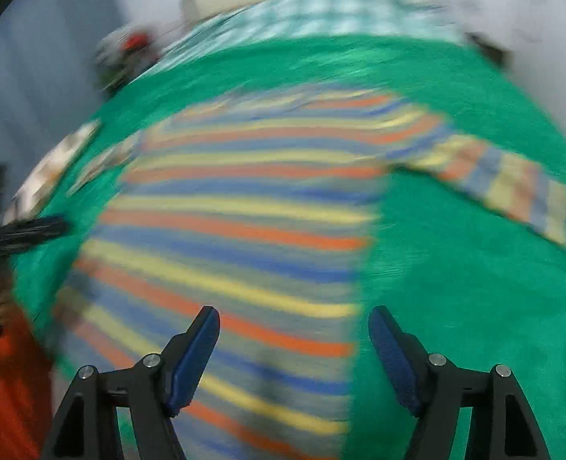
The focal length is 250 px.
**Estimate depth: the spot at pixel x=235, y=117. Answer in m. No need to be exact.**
0.39 m

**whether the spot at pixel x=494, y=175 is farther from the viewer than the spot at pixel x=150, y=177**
Nope

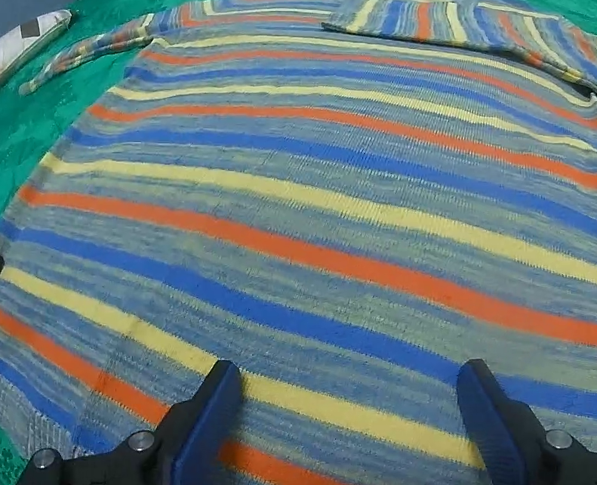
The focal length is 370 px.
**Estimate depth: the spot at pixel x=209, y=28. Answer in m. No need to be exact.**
0.32 m

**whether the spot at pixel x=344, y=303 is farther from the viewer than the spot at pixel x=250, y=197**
Nope

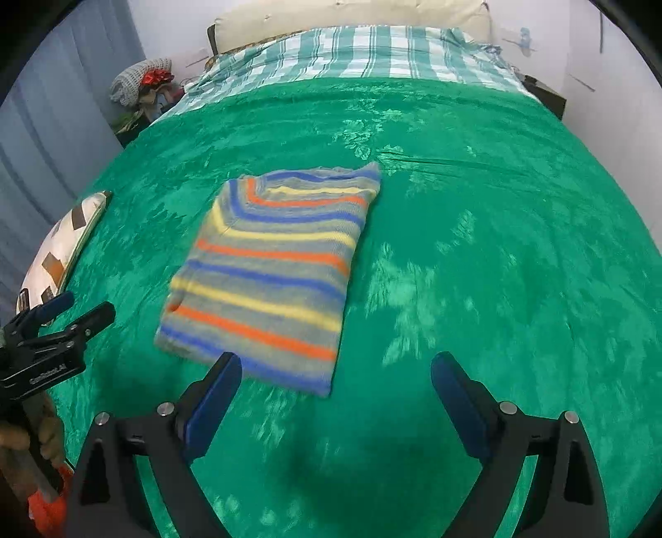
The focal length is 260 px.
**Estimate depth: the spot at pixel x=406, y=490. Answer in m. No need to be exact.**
0.14 m

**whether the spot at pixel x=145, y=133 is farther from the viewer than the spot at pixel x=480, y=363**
Yep

